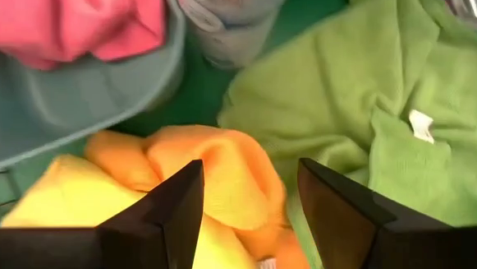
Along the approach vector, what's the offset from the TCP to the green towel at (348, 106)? about 5.5 in
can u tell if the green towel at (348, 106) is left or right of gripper right
